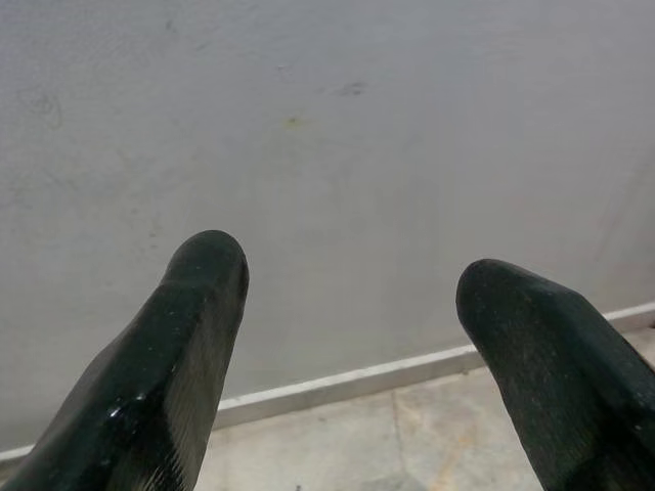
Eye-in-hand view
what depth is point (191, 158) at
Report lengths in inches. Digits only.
18.5
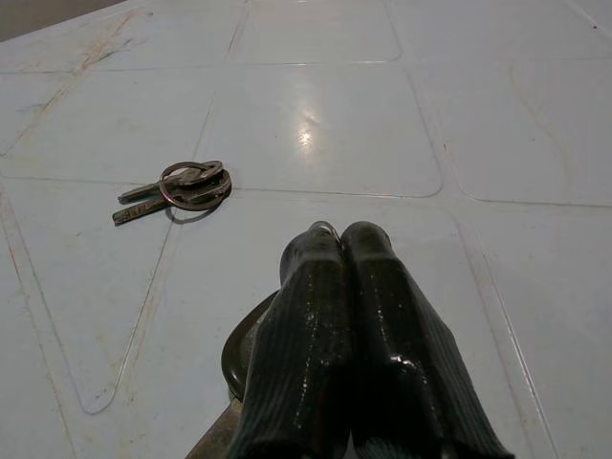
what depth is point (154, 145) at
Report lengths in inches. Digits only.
7.8
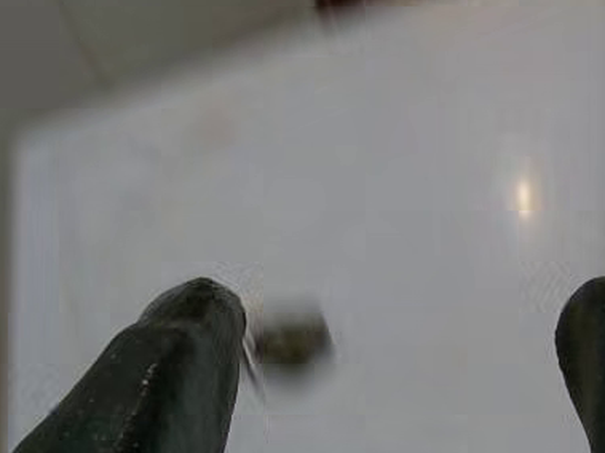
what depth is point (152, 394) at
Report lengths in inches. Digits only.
2.7
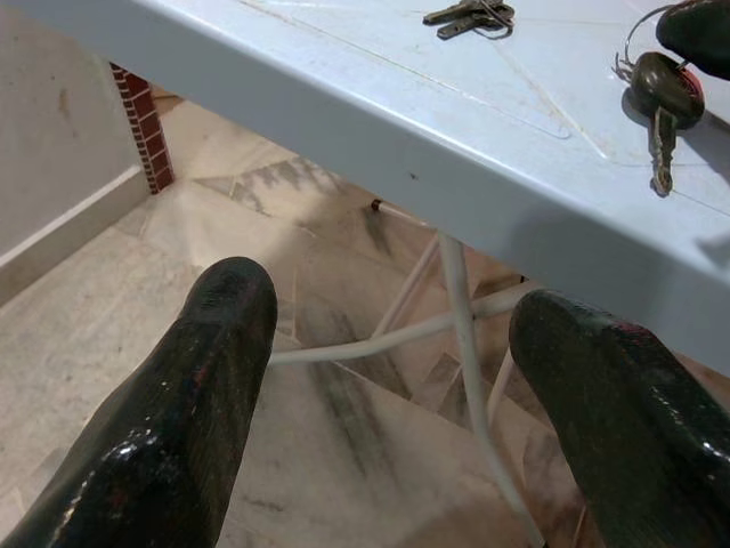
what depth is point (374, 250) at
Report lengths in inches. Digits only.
42.0
